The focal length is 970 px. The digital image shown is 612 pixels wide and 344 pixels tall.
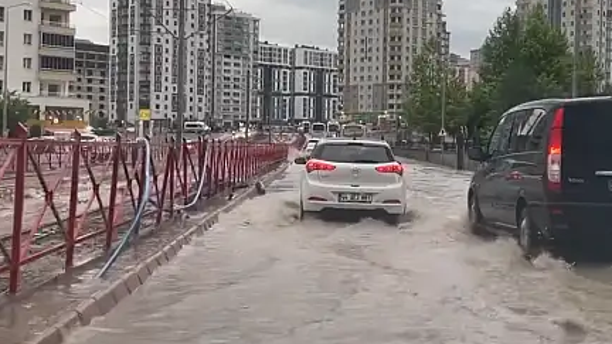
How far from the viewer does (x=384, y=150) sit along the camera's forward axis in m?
16.8

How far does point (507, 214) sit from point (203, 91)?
182 feet

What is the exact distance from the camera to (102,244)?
39.8ft

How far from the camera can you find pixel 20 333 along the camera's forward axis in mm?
6687

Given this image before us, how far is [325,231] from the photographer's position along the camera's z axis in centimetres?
1515

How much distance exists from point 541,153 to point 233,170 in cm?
1638

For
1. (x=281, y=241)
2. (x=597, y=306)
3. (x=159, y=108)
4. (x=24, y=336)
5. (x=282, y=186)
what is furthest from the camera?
(x=159, y=108)

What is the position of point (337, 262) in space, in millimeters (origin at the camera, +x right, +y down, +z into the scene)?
(381, 1081, 11591)

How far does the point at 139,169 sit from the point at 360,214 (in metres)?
5.40

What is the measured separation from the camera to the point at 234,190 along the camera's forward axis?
2471 cm

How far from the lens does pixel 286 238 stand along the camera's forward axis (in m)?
14.1

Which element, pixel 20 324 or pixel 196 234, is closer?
pixel 20 324

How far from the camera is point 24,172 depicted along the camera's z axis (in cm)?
841

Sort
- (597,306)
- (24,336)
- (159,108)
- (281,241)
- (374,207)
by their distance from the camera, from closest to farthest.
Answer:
(24,336) → (597,306) → (281,241) → (374,207) → (159,108)

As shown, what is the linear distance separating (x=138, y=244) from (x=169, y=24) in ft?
112

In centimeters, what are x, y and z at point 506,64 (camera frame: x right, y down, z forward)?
(1115, -599, 5380)

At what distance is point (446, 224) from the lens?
1600 centimetres

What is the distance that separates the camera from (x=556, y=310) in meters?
8.21

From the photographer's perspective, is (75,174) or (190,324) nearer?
(190,324)

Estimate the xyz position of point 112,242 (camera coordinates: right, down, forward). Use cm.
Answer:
(-238, 87, 1207)

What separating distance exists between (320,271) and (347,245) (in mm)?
2516

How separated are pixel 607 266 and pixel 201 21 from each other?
3790cm

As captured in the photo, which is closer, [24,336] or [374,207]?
[24,336]
